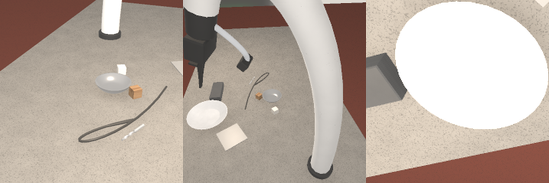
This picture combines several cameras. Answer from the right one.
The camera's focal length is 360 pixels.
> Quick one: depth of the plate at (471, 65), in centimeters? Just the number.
46.3
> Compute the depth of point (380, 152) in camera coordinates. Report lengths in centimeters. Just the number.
61.5
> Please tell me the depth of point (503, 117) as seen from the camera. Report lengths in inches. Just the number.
19.0
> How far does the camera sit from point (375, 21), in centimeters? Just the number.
46.4
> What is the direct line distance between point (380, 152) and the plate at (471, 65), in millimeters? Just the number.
243
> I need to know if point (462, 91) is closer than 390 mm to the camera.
nope
